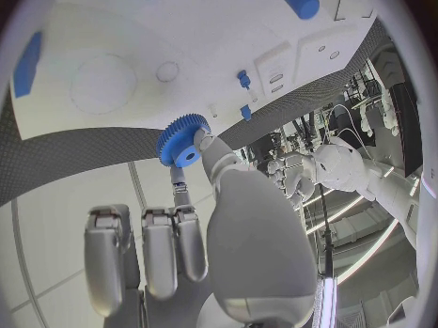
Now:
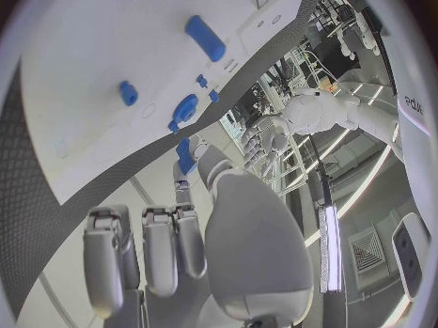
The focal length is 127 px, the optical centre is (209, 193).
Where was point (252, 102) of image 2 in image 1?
[269, 148]
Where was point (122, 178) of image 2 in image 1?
[113, 156]
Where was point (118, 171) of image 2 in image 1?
[110, 143]
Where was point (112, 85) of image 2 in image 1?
out of view
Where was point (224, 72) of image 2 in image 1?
[267, 87]
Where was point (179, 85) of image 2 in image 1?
[218, 66]
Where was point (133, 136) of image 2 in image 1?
[139, 101]
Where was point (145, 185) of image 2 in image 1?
[142, 184]
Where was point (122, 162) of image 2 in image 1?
[117, 132]
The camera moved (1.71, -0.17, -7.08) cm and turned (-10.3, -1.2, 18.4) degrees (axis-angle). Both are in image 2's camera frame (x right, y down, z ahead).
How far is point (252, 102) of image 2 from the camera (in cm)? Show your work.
In image 1: (269, 148)
Lens distortion: too large to triangulate
Depth ≈ 154.4 cm
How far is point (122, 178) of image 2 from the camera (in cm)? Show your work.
In image 1: (113, 156)
Lens distortion: too large to triangulate
Depth ≈ 26.3 cm
